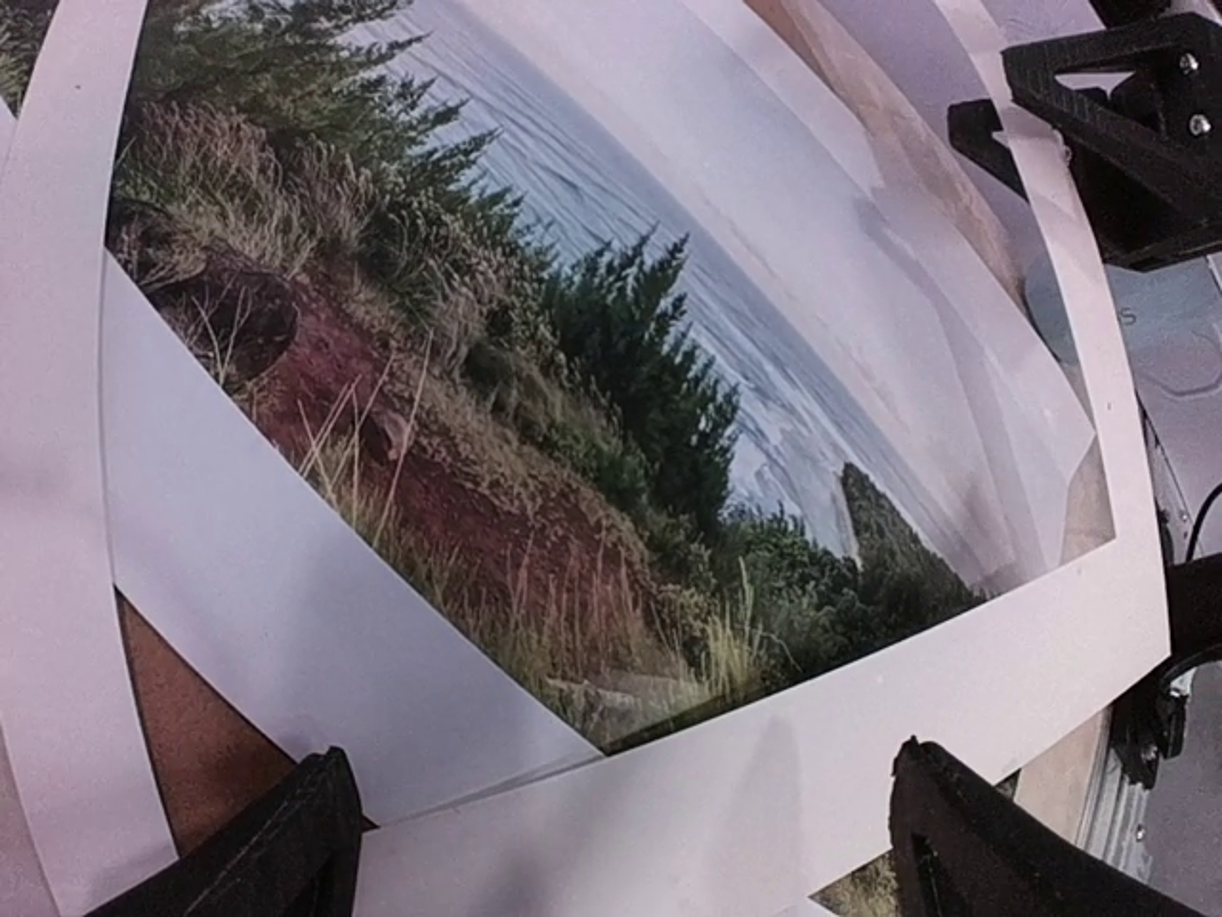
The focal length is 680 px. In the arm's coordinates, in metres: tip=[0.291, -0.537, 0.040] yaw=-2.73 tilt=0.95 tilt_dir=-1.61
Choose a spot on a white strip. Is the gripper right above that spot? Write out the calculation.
White strip: pixel (73, 736)
Going straight down, the gripper lands at: (544, 778)
Error right in the image ~ -0.084 m
Error up in the image ~ 0.002 m
Image right, in the arm's axes = (cos(yaw), sin(yaw)) = (cos(-2.73), sin(-2.73)) = (-0.916, -0.400)
Image up, in the arm's axes = (-sin(yaw), cos(yaw)) = (0.400, -0.916)
Move = error right * image right + error up * image up = -0.084 * (-0.916, -0.400) + 0.002 * (0.400, -0.916) = (0.078, 0.032) m
Goal = tip + move = (0.291, -0.537) + (0.078, 0.032) = (0.369, -0.505) m
Length of the move = sqrt(0.078**2 + 0.032**2) = 0.084 m
Lined up (within 0.02 m)? 0.084 >= 0.02, so no
